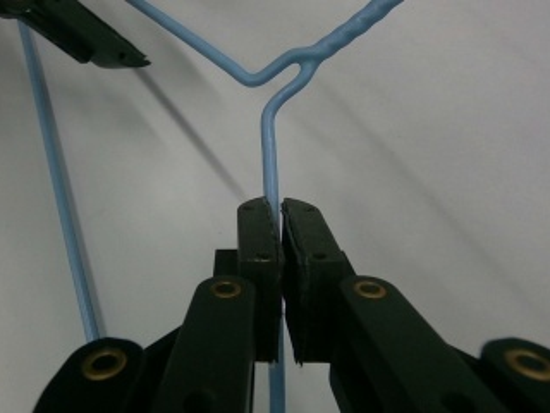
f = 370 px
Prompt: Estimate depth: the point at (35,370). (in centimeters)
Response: 13 cm.

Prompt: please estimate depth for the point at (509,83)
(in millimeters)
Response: The point at (509,83) sits about 191 mm away.

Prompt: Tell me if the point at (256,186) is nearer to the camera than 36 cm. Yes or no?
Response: Yes

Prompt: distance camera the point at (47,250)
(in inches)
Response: The camera is 6 in from the point at (47,250).

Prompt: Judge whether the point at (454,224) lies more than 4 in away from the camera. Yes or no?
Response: Yes

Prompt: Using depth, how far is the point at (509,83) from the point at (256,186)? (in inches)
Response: Straight line: 5 in.

